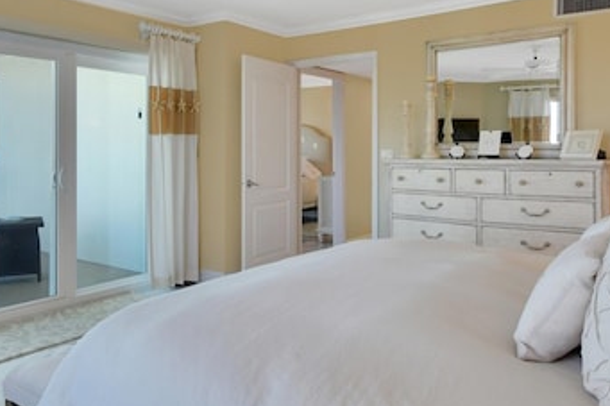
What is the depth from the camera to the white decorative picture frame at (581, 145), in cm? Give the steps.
Edge pixels: (562, 145), (601, 145)
Physical size parallel to the image plane ≈ 27.6 cm
Size in the image = 601 - 562 = 39 px
Focal length ≈ 560 px
Distance = focal length × physical size / size in the image = 560 × 27.6 / 39 = 396.3 cm
